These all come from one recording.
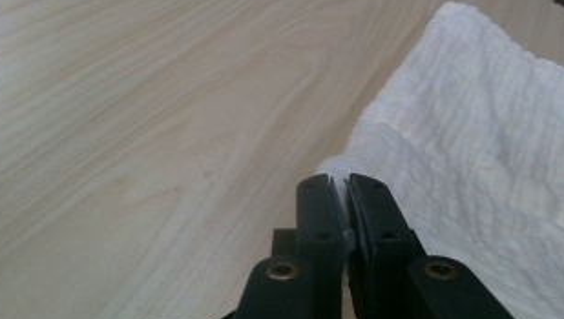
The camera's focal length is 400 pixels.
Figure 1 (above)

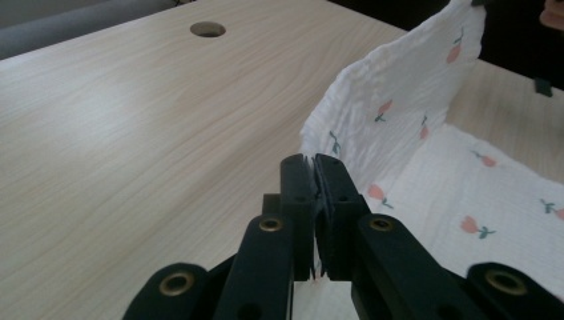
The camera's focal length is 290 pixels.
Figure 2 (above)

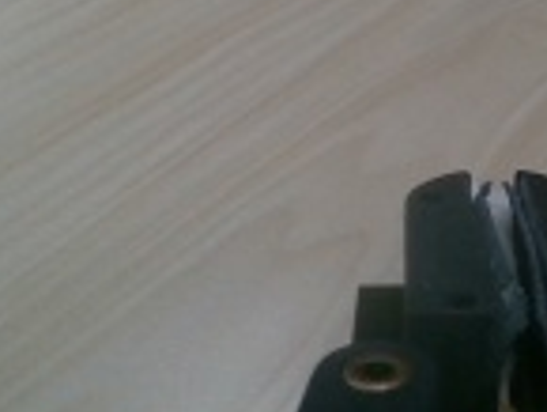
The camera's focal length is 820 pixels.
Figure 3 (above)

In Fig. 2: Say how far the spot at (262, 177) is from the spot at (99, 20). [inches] approximately 67.6 inches
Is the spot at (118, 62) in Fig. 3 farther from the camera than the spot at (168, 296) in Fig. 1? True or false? true
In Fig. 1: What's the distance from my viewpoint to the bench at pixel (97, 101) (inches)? approximately 7.6 inches
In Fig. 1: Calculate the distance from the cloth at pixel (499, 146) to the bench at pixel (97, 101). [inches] approximately 8.3 inches
